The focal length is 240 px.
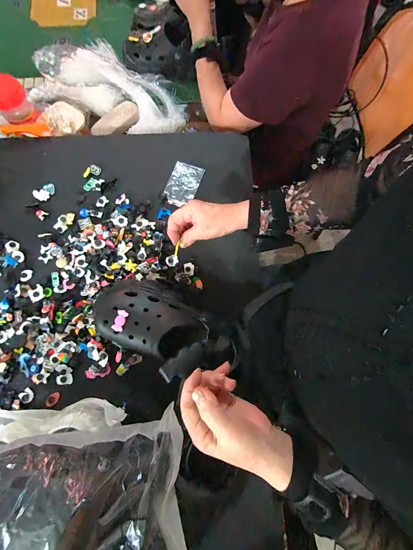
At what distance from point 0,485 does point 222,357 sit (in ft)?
1.010

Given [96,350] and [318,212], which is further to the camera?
[96,350]

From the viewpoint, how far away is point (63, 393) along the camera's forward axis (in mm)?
459

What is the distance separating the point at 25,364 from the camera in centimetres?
47.1

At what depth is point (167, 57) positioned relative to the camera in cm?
72.9

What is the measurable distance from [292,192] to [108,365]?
18.00 inches

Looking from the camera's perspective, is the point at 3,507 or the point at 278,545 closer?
the point at 3,507

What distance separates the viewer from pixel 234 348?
1.332 feet

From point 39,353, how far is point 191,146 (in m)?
0.566

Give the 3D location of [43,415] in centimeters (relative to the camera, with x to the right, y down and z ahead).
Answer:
(-28.4, 24.6, 41.4)

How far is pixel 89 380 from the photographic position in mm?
465

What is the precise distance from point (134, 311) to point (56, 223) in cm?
30.6

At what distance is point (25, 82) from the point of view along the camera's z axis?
0.799 metres

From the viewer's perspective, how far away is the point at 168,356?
380 millimetres

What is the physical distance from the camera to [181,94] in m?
0.780

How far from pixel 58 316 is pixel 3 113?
574 mm

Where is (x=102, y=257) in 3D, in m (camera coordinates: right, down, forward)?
(-0.221, -0.037, 0.508)

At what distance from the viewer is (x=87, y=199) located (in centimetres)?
55.9

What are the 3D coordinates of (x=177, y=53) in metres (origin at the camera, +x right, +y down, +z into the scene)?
(-0.086, -0.655, 0.722)

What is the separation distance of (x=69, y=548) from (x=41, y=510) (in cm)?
4.9

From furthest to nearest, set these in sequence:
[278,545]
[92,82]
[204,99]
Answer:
[92,82]
[204,99]
[278,545]

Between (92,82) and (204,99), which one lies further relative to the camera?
(92,82)

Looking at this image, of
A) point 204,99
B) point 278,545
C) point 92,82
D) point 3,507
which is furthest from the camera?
point 92,82
